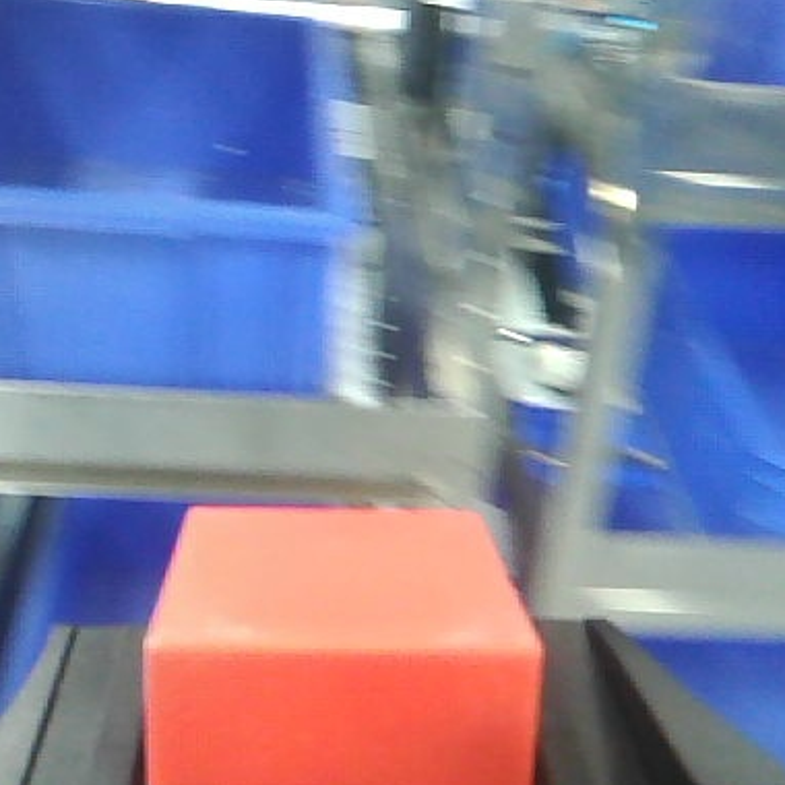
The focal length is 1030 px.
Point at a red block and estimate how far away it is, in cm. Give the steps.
Location: (343, 662)
Edges: (147, 727), (536, 727)
Apparent size = 536 - 147 = 389 px
True size ≈ 3.4 cm
Distance from the camera = focal length * true size / apparent size = 1030 * 3.4 / 389 = 9.0 cm
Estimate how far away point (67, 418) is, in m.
0.78
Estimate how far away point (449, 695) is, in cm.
8.8
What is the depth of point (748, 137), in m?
0.73
